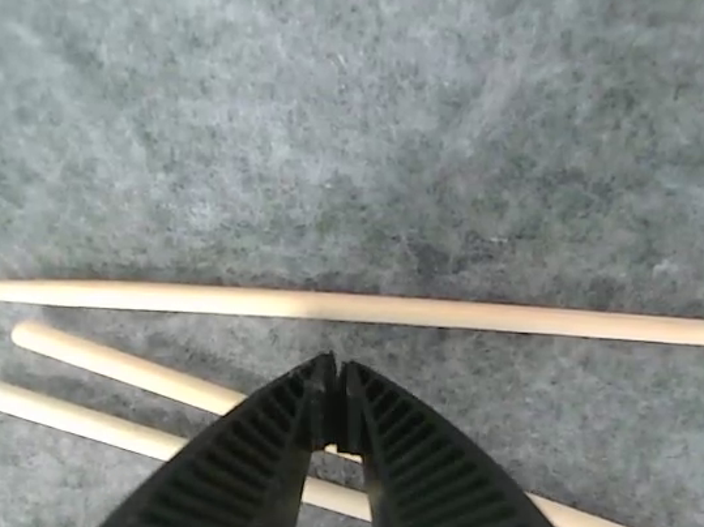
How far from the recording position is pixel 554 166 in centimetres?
12.0

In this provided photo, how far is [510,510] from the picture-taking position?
0.266ft

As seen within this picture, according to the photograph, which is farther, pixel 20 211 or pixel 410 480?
pixel 20 211

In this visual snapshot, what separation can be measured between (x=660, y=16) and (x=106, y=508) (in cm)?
15.7

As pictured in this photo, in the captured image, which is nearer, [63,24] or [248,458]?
[248,458]

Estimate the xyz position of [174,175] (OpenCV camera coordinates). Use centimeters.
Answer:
(-3.6, -1.8, 12.2)

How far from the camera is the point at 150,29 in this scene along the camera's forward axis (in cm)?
11.7

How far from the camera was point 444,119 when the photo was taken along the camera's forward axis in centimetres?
11.9

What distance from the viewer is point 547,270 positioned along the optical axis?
0.123 meters

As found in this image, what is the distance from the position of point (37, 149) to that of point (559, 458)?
129 mm

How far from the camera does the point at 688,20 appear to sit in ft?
0.374

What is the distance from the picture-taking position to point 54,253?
0.410 ft

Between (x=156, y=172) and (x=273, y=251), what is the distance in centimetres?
2.8

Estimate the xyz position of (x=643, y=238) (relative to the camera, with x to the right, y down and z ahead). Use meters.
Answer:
(0.062, -0.005, 0.122)

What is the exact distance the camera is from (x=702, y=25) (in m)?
0.114

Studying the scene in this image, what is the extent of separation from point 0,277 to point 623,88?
13.2 cm

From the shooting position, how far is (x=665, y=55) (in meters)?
0.115

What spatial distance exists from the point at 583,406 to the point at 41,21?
0.448 ft

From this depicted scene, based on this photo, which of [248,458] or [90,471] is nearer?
[248,458]

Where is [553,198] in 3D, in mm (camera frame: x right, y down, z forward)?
(42, -13, 121)

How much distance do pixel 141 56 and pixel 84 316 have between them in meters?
0.054
